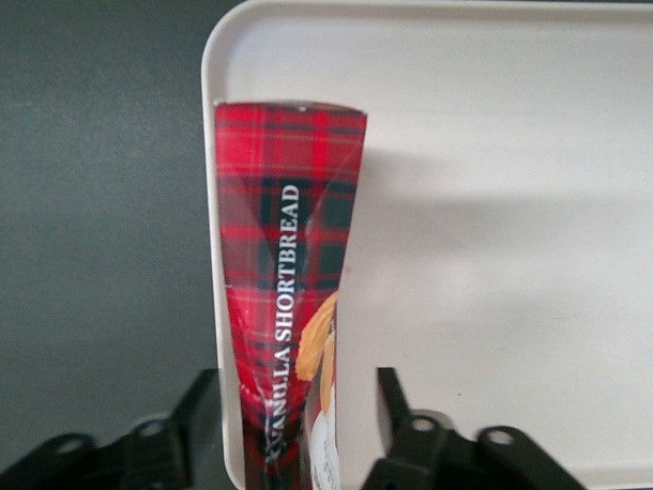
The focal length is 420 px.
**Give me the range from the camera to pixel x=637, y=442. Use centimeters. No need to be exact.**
Looks like 26 cm.

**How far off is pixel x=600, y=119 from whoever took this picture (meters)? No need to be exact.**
The depth is 0.22 m.

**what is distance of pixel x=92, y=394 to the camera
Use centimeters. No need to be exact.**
Somewhere near 22 cm.

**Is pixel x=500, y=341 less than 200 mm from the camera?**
No

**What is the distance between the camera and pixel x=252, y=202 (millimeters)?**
Estimated at 99 mm.

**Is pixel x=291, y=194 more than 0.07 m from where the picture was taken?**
Yes

